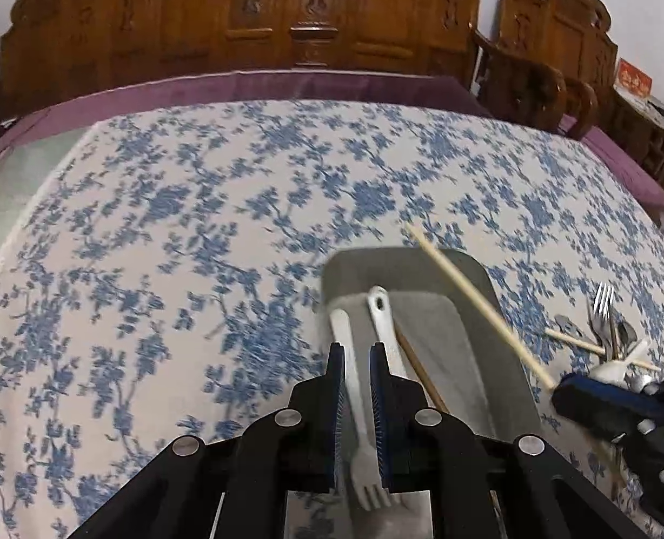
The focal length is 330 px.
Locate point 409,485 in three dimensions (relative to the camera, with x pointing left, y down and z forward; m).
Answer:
(-0.017, 0.051, 0.065)

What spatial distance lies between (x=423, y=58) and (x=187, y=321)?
46.70 inches

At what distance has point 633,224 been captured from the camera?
39.9 centimetres

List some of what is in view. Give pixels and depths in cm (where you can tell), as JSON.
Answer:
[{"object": "brown chopstick", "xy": [415, 363], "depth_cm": 23.1}, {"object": "white fork", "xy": [352, 389], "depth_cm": 21.1}, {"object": "pale chopstick", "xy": [472, 292]}, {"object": "metal fork", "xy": [601, 303], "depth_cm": 28.3}, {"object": "white spoon", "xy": [380, 313], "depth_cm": 24.6}]

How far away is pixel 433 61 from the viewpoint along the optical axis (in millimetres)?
1002

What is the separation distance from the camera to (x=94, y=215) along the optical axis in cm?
31.7

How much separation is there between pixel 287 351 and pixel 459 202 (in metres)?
0.27

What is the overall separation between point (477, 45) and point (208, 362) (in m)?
1.28

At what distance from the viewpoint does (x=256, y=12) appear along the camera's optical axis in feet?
2.85

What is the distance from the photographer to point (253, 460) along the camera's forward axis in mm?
66

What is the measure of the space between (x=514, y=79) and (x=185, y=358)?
40.50 inches

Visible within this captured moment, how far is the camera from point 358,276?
247 mm

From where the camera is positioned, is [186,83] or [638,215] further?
[186,83]

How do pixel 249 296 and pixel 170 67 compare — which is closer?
pixel 249 296

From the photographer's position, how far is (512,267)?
0.31 m

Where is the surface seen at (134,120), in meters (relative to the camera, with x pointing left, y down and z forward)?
(0.353, -0.260, 0.467)

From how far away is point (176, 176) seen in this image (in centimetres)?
36.6

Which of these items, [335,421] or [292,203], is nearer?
[335,421]
